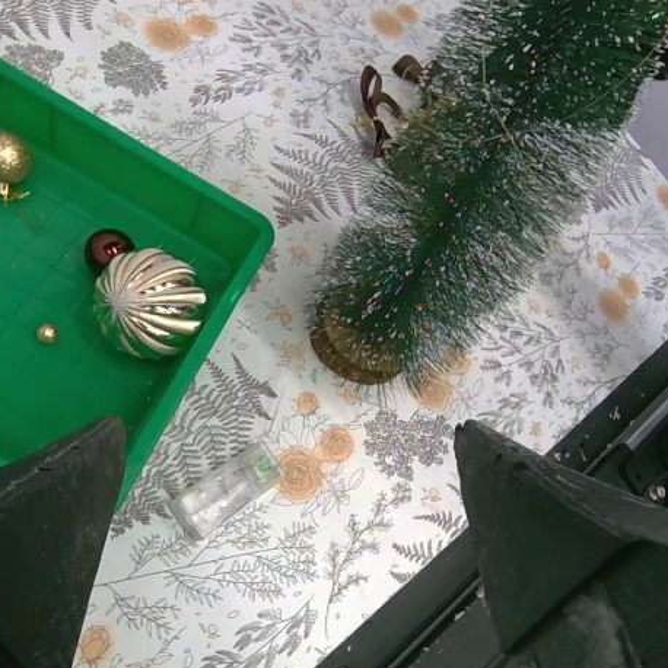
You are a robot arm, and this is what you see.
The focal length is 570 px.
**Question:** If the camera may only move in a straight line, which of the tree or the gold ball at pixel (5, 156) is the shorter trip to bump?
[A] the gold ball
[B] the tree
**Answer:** B

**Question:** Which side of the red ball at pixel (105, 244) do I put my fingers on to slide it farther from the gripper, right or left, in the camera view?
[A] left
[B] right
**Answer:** B

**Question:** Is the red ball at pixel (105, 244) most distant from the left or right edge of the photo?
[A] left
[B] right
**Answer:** B

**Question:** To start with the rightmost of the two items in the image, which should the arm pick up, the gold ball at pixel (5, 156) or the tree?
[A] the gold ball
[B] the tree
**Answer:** B

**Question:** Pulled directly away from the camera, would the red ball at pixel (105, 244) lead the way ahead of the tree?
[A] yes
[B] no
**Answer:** A

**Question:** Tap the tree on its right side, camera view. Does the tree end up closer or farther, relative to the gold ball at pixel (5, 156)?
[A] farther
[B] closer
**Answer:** B

